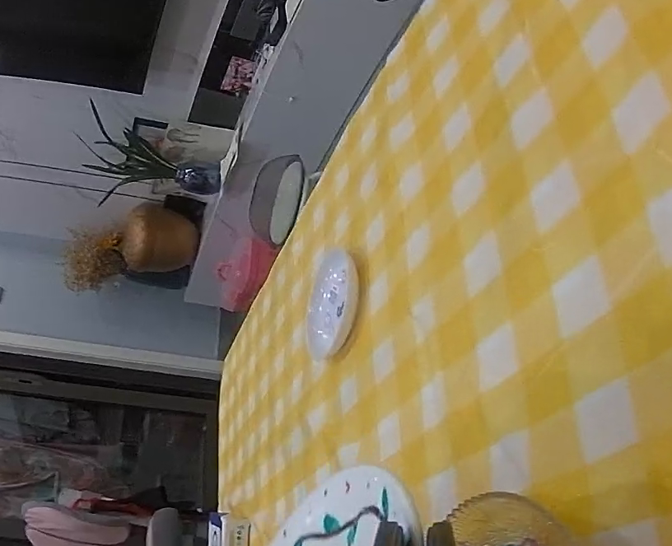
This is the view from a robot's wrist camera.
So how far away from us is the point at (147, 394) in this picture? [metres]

2.78 meters

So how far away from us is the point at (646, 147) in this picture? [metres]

0.22 meters

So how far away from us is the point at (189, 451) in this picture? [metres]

3.01 meters

